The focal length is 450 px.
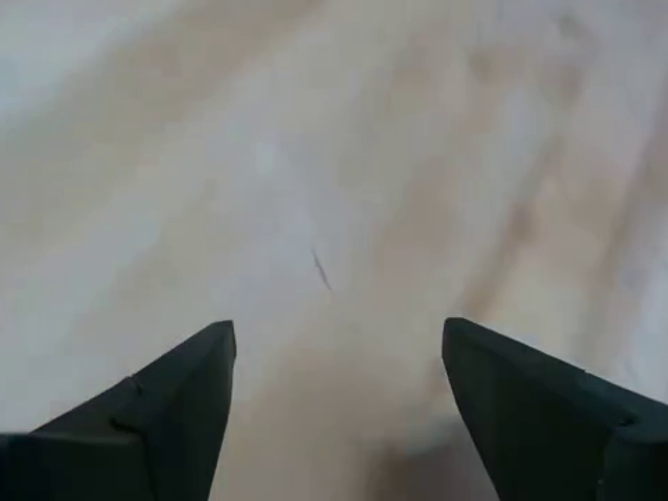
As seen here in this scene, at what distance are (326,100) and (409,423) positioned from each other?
0.14 m

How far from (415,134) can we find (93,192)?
0.14 m

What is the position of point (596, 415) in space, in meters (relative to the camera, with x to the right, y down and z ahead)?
(0.035, 0.022, 0.063)

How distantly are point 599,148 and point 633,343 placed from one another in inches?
4.31

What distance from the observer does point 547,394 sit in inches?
2.84

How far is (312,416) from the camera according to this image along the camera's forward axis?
151 millimetres

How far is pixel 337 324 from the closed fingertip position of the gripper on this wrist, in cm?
5.7

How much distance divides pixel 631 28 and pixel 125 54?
32.5 centimetres

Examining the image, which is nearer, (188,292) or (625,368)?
(188,292)

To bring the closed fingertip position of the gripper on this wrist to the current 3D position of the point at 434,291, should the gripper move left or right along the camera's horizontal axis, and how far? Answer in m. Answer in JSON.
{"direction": "right", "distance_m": 0.039}

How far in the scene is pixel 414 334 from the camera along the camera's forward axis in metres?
0.18

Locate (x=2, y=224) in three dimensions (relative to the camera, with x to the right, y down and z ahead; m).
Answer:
(-0.110, -0.009, 0.141)

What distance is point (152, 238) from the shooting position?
0.512 ft

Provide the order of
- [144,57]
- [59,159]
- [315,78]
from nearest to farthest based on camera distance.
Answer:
[59,159]
[144,57]
[315,78]

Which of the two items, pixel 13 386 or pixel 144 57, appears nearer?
pixel 13 386

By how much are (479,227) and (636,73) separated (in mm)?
187

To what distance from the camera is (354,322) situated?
16.9cm

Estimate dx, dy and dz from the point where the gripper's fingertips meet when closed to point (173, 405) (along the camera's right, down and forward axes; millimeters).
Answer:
(-25, 3, -45)

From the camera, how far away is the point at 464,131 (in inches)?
9.05

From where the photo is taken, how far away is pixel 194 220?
6.46 inches

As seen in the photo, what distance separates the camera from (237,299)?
0.518ft

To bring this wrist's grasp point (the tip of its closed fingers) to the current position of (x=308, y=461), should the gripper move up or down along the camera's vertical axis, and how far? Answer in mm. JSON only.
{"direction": "down", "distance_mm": 48}

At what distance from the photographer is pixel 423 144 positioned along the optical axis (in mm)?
217

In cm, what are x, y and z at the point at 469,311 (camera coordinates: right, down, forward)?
(5.5, 2.5, 18.8)

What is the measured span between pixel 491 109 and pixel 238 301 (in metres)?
0.17

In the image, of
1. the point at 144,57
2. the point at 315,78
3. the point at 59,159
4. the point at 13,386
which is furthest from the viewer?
the point at 315,78
